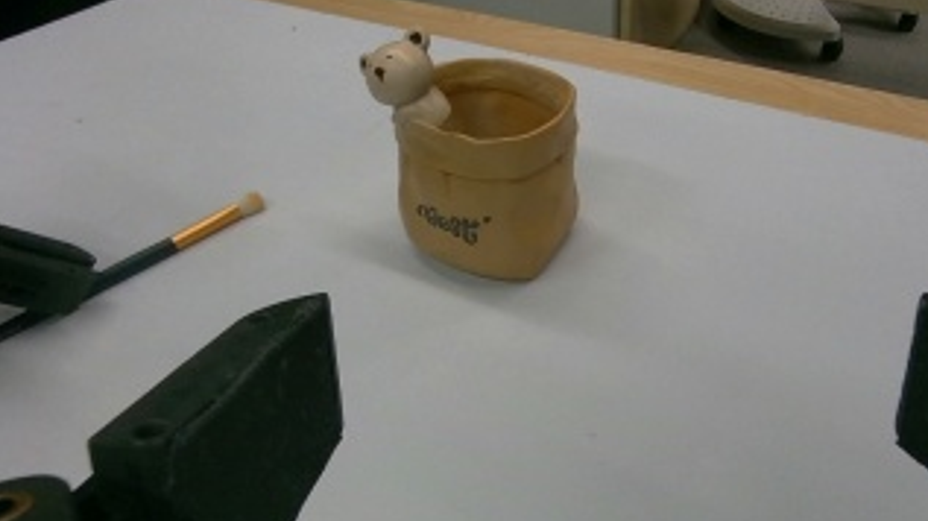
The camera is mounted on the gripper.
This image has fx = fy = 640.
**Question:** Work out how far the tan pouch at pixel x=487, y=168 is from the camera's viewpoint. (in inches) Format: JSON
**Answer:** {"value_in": 9.8}

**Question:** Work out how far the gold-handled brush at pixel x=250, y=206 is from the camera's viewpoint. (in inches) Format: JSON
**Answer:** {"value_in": 13.2}

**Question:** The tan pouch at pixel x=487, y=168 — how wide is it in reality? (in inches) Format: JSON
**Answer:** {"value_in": 2.9}

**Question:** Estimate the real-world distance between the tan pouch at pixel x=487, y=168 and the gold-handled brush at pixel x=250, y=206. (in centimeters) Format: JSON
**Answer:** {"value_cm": 16.1}

